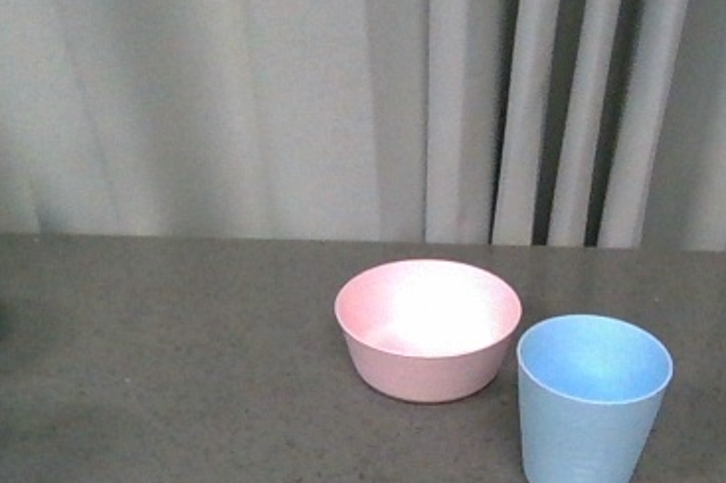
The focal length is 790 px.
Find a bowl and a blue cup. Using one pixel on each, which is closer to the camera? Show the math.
Bowl: pixel (428, 325), depth ≈ 56.0 cm
Blue cup: pixel (596, 375), depth ≈ 43.6 cm
Compare the depths: 43.6 < 56.0
Answer: blue cup
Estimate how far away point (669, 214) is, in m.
0.687
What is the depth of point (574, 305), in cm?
60.5
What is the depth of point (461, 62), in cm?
58.9
